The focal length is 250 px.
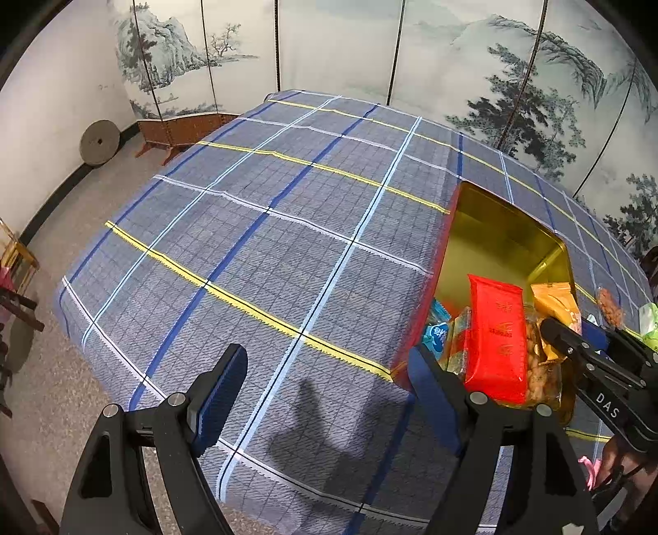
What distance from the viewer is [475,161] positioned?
38.2cm

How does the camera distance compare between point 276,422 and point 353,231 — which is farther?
point 353,231

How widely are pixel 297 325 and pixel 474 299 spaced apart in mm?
148

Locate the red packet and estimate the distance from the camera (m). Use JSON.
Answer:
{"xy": [498, 341], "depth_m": 0.157}

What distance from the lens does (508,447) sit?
0.477 ft

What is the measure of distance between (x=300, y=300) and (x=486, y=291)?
0.526 feet

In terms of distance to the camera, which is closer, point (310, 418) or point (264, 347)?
point (310, 418)

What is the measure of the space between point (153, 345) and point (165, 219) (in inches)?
6.45

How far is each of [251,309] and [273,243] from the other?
0.073 meters

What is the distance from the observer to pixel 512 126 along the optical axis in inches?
25.15

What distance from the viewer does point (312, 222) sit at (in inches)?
10.40

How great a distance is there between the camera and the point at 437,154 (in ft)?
1.229

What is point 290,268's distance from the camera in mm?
233

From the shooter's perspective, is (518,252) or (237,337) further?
(518,252)

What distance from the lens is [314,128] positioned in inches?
15.43

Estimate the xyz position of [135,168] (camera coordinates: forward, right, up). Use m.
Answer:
(1.434, -1.525, 0.887)

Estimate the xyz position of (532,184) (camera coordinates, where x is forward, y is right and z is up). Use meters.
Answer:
(0.377, 0.433, 0.202)

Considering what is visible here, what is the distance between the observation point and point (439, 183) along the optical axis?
32.4 centimetres

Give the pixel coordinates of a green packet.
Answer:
(649,324)
